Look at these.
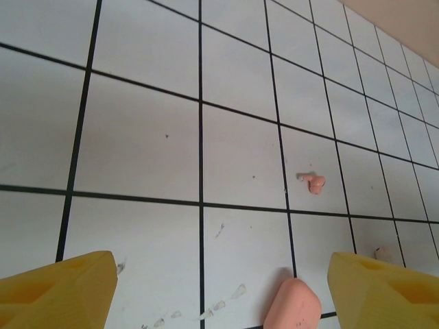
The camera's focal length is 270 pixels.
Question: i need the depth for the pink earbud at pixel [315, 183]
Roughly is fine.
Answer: The pink earbud at pixel [315, 183] has a depth from the camera of 30 centimetres.

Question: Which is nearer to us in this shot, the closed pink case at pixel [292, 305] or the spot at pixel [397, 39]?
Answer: Of the closed pink case at pixel [292, 305] and the spot at pixel [397, 39], nearest the camera position is the closed pink case at pixel [292, 305].

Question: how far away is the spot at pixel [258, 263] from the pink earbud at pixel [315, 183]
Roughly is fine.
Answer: The distance separating the pink earbud at pixel [315, 183] and the spot at pixel [258, 263] is roughly 11 centimetres.

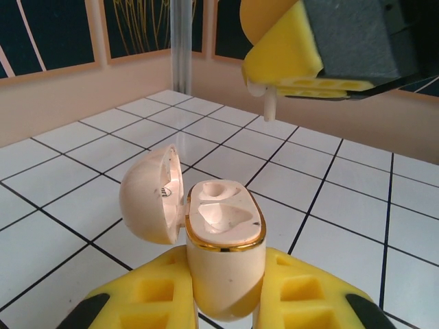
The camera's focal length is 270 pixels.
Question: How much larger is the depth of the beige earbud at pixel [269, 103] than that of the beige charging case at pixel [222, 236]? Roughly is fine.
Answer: The extra depth of the beige earbud at pixel [269, 103] over the beige charging case at pixel [222, 236] is 8 centimetres.

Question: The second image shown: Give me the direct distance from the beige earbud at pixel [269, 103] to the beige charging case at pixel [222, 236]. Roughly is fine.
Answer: The Euclidean distance from the beige earbud at pixel [269, 103] to the beige charging case at pixel [222, 236] measures 10 centimetres.

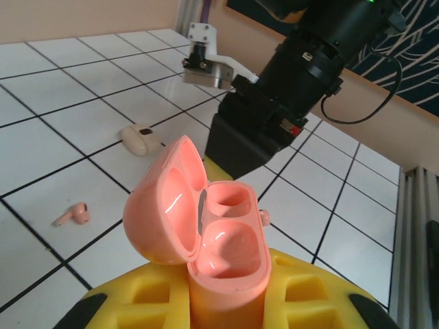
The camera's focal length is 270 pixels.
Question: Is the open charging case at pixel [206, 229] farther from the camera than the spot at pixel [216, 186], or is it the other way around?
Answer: Of the open charging case at pixel [206, 229] and the spot at pixel [216, 186], the one farther from the camera is the spot at pixel [216, 186].

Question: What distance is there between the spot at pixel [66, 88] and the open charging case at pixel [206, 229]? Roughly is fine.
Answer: From the spot at pixel [66, 88] to the open charging case at pixel [206, 229] it is 45 centimetres.

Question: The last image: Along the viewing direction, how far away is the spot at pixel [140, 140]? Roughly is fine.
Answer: The spot at pixel [140, 140] lies at roughly 36 centimetres from the camera.

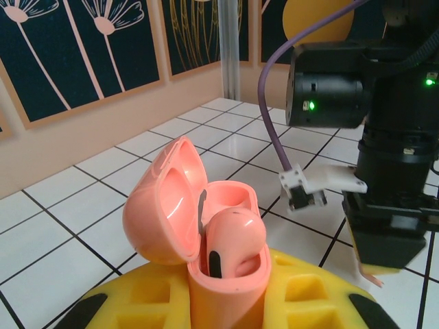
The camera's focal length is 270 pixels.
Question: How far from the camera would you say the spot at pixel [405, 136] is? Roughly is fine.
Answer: The depth at the spot at pixel [405, 136] is 22 centimetres.

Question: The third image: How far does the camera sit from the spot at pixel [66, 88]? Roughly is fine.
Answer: The z-distance from the camera to the spot at pixel [66, 88] is 43 centimetres.

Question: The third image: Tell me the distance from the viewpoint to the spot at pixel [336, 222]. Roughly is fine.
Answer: Seen from the camera, the spot at pixel [336, 222] lies at a depth of 40 centimetres.

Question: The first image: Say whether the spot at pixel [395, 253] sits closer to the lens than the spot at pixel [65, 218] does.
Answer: no

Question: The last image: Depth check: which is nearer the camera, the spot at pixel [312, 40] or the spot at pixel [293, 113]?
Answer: Between the spot at pixel [312, 40] and the spot at pixel [293, 113], the one more in the foreground is the spot at pixel [293, 113].

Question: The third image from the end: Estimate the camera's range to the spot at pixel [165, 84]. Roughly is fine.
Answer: Seen from the camera, the spot at pixel [165, 84] lies at a depth of 79 centimetres.

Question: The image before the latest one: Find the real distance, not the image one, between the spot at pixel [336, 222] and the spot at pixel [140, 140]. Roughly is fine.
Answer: A string stretched from the spot at pixel [336, 222] to the spot at pixel [140, 140] would measure 31 centimetres.

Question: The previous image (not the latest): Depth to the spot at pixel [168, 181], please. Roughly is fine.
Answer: From the lens, the spot at pixel [168, 181] is about 7 centimetres away.

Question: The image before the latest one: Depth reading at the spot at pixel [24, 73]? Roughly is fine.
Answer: From where the picture was taken, the spot at pixel [24, 73] is about 42 centimetres away.

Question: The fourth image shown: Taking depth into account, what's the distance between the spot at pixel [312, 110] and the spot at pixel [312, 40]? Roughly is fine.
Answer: The spot at pixel [312, 40] lies at a distance from the spot at pixel [312, 110] of about 58 centimetres.

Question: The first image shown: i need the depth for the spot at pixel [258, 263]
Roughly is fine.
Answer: Measured from the camera, the spot at pixel [258, 263] is 24 centimetres away.

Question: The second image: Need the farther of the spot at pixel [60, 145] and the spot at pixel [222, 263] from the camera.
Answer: Checking the spot at pixel [60, 145] against the spot at pixel [222, 263], the farther from the camera turns out to be the spot at pixel [60, 145].

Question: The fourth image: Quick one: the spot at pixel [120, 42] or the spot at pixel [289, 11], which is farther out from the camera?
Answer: Looking at the spot at pixel [289, 11] and the spot at pixel [120, 42], the one further back is the spot at pixel [289, 11].

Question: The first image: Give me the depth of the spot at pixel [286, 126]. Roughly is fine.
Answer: Looking through the camera, the spot at pixel [286, 126] is about 32 centimetres away.

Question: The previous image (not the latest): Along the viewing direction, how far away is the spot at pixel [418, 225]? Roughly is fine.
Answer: The spot at pixel [418, 225] sits 47 centimetres from the camera.

